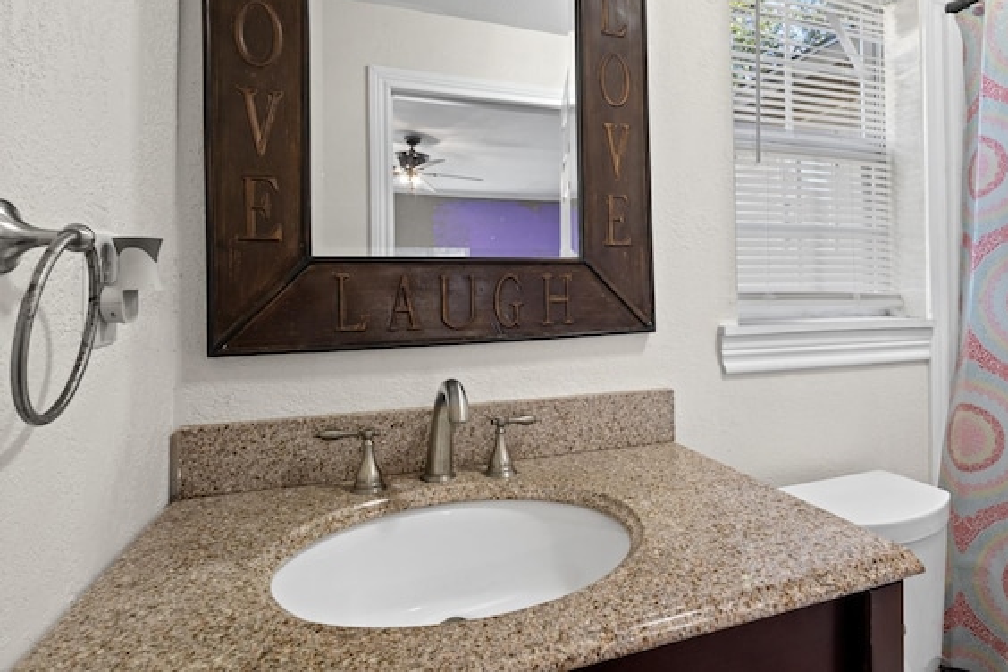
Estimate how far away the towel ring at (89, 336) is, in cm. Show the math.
Opposite edges: (77, 225), (37, 427)
Actual span ~ 14.6 cm
Apparent span = sqrt((77 - 37)**2 + (427 - 225)**2) = 206 px
Focal length ~ 610 px
Distance = focal length * actual span / apparent span = 610 * 14.6 / 206 = 43.2 cm
